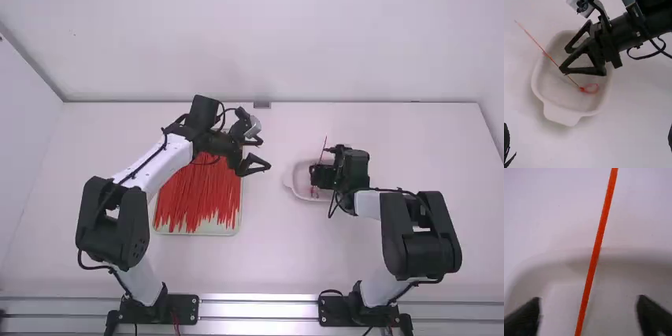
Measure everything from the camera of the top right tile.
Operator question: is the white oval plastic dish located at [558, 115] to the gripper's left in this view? yes
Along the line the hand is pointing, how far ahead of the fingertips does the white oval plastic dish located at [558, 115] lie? 13.3 centimeters
